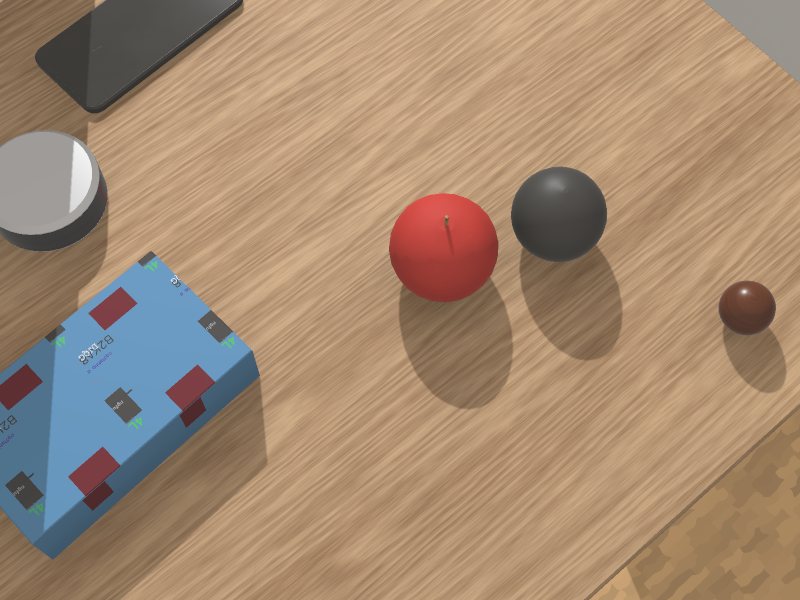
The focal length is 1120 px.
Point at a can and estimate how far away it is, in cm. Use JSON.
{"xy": [49, 191], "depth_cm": 78.4}
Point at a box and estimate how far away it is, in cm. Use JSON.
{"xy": [111, 400], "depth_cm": 70.7}
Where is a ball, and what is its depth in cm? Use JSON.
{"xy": [559, 214], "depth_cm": 75.0}
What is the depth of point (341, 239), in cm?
81.0
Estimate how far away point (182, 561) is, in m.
0.714
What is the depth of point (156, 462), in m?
0.732
